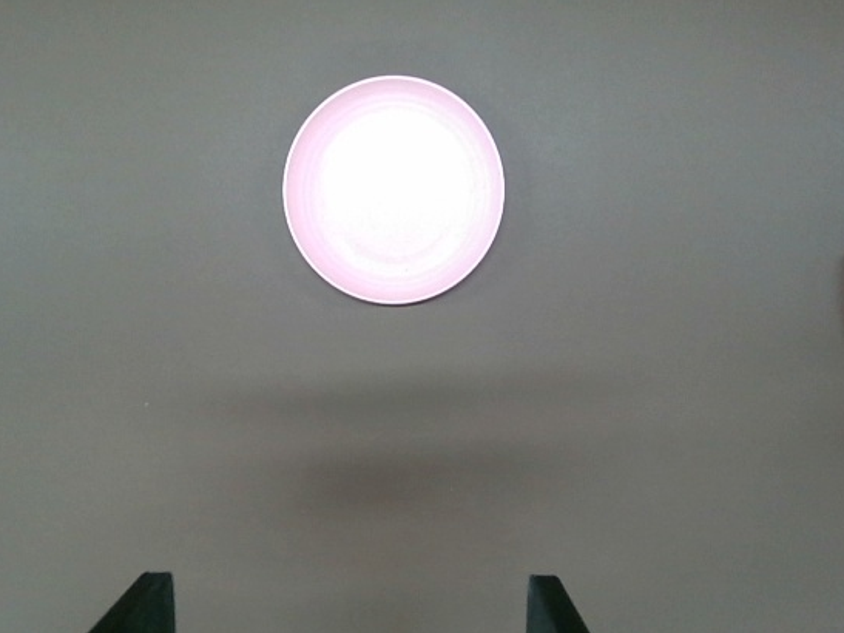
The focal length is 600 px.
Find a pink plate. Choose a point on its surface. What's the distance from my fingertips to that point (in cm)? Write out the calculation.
Where the fingertips would meet: at (353, 588), depth ≈ 16.4 cm
Pink plate: at (394, 186), depth ≈ 54.9 cm
Ahead = object depth - fingertip depth = 54.9 - 16.4 = 38.5 cm
Right of the fingertips ≈ 1.4 cm
Down from the fingertips ≈ -22.4 cm
Distance = sqrt(ahead^2 + right^2 + down^2) = sqrt(38.5^2 + 1.4^2 + (-22.4)^2) = 44.6 cm
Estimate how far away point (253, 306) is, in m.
0.580
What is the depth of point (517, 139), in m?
0.543
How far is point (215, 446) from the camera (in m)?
0.606
